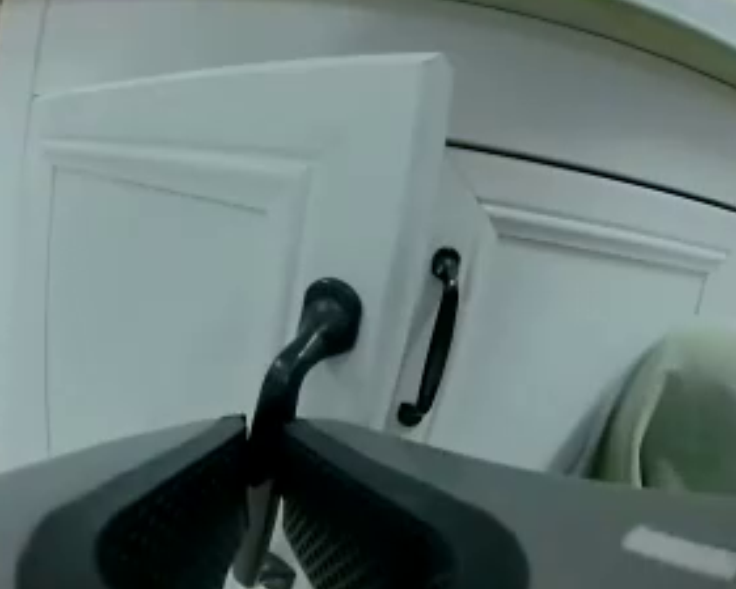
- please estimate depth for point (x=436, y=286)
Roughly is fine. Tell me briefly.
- Roughly 257 mm from the viewpoint.
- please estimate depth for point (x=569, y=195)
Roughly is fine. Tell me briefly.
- Roughly 250 mm from the viewpoint.
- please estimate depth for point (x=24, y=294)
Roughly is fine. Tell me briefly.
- Roughly 227 mm from the viewpoint.
